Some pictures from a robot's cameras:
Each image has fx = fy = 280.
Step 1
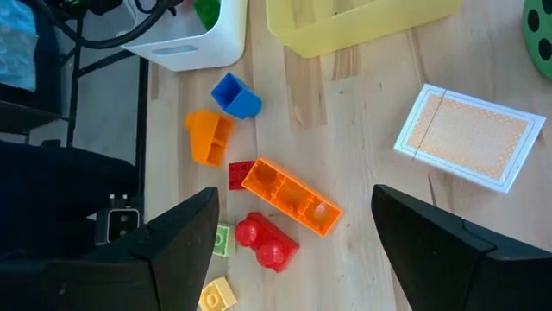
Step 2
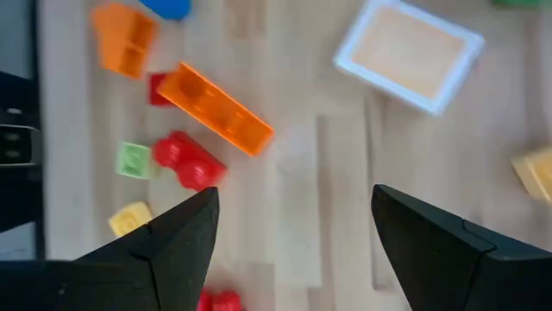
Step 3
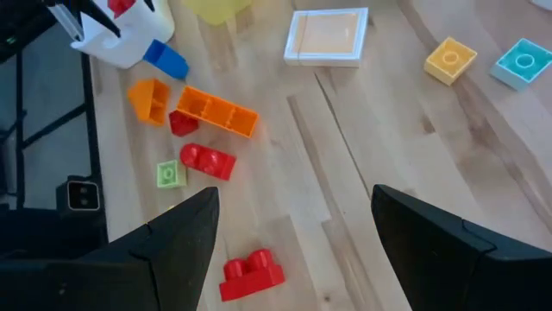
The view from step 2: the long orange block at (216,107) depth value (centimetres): 23.8
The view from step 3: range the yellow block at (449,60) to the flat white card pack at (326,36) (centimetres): 13.2
